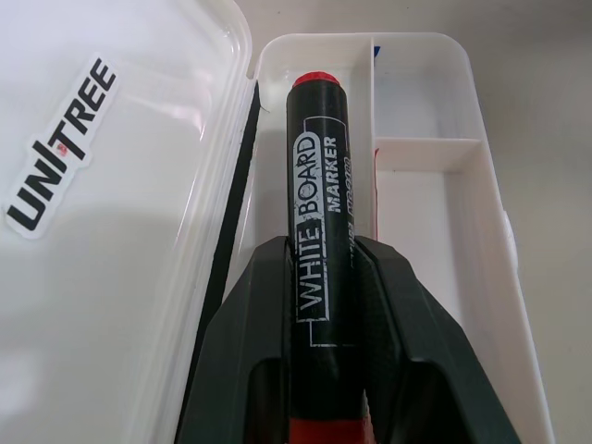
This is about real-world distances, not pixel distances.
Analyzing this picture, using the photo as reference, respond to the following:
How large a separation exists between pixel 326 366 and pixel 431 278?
0.058 metres

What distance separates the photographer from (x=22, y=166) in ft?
0.265

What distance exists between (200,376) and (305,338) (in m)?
0.029

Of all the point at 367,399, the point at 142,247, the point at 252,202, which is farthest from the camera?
the point at 252,202

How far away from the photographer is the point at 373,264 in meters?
0.078

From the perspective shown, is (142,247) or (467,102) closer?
(142,247)

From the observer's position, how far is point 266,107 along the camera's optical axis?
0.510 ft

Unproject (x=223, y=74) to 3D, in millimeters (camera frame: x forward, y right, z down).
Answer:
(141, -28, -58)

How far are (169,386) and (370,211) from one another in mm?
81

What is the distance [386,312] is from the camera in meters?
0.065

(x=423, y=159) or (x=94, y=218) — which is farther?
(x=423, y=159)

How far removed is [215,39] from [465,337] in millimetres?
135

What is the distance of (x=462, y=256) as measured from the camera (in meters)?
0.123

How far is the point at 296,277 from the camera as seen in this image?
0.088 meters

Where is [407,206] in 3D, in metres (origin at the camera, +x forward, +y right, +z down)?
(0.133, 0.041, -0.006)

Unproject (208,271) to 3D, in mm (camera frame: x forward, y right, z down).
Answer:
(112, -27, 15)

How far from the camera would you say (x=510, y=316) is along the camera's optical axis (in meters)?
0.106

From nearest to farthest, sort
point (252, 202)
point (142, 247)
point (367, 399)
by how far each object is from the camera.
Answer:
point (367, 399) < point (142, 247) < point (252, 202)

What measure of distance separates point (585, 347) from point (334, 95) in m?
0.101

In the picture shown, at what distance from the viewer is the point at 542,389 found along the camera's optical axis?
93 mm

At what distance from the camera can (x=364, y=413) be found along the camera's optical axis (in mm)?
78

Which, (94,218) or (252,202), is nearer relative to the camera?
(94,218)
